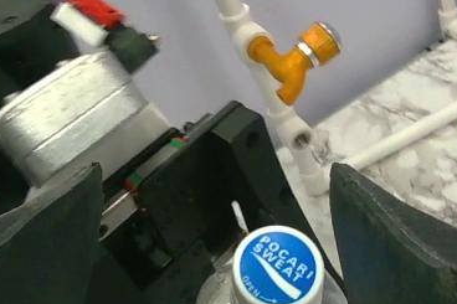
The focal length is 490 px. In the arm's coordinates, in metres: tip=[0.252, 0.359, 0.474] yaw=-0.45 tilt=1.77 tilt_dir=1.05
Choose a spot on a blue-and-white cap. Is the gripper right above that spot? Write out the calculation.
Blue-and-white cap: pixel (277, 263)
Going straight down, the gripper lands at: (244, 229)
Error right in the picture ≈ 0.010 m
Error up in the picture ≈ -0.013 m
Picture right, in the arm's axes = (cos(yaw), sin(yaw)) = (cos(-0.45), sin(-0.45)) = (0.900, -0.435)
Picture up, in the arm's axes = (-sin(yaw), cos(yaw)) = (0.435, 0.900)
Move = error right * picture right + error up * picture up = 0.010 * (0.900, -0.435) + (-0.013) * (0.435, 0.900) = (0.003, -0.016) m
Target = tip + move = (0.252, 0.359) + (0.003, -0.016) = (0.255, 0.343) m
Distance to move = sqrt(0.003^2 + (-0.016)^2) = 0.016 m
Lined up (within 0.02 m)? 0.016 < 0.02, so yes
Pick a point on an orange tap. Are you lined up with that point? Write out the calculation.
Orange tap: pixel (317, 47)
Going straight down, the gripper lands at: (244, 229)
Error right in the picture ≈ 0.035 m
Error up in the picture ≈ 0.295 m
Picture right, in the arm's axes = (cos(yaw), sin(yaw)) = (cos(-0.45), sin(-0.45)) = (0.900, -0.435)
Picture up, in the arm's axes = (-sin(yaw), cos(yaw)) = (0.435, 0.900)
Move = error right * picture right + error up * picture up = 0.035 * (0.900, -0.435) + 0.295 * (0.435, 0.900) = (0.160, 0.250) m
Target = tip + move = (0.252, 0.359) + (0.160, 0.250) = (0.412, 0.609) m
Distance to move = sqrt(0.160^2 + 0.250^2) = 0.297 m
Lined up (within 0.02 m)? 0.297 >= 0.02, so no
